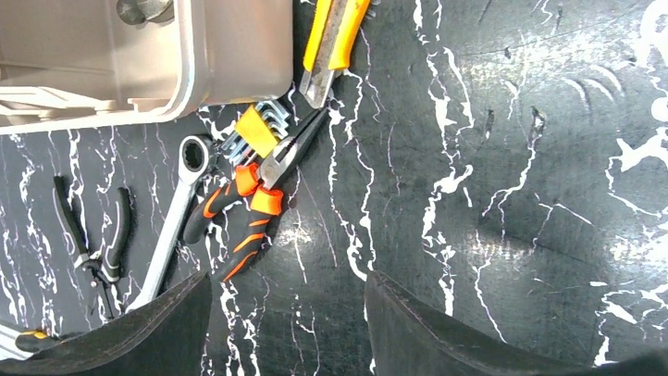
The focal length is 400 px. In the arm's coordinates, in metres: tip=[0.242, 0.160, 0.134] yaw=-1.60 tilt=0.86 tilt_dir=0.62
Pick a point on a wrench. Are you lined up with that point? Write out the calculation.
Wrench: at (194, 145)
Going straight down, the gripper lands at: (390, 217)
Offset right in the picture: about -0.163 m
Offset up in the picture: about 0.042 m
Picture right, in the arm's axes = (cos(yaw), sin(yaw)) = (cos(-1.60), sin(-1.60)) = (-0.029, -1.000)
Picture up, in the arm's axes = (-sin(yaw), cos(yaw)) = (1.000, -0.029)
Move = offset right * picture right + offset up * picture up = -0.163 * (-0.029, -1.000) + 0.042 * (1.000, -0.029) = (0.047, 0.162) m
New position = tip + move = (0.242, 0.160) + (0.047, 0.162) = (0.289, 0.322) m
Length of the move = sqrt(0.047^2 + 0.162^2) = 0.169 m
Lined up (within 0.02 m)? 0.169 >= 0.02, so no
